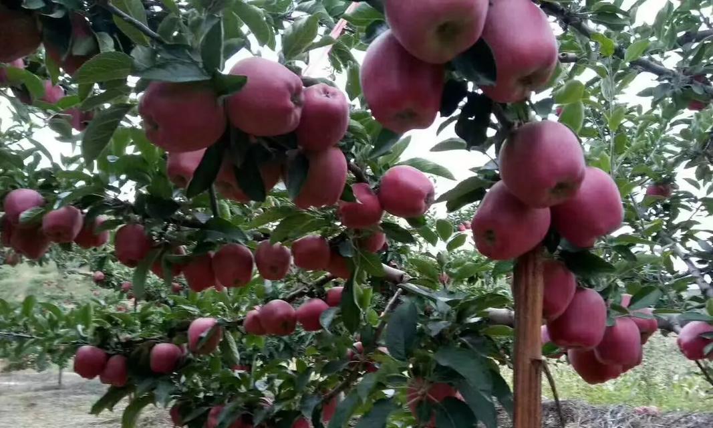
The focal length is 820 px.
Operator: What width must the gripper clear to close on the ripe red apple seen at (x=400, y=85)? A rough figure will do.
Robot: 70 mm.
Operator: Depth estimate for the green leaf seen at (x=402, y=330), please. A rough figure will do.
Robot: 971 mm.
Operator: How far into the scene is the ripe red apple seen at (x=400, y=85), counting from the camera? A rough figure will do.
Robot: 685 mm.
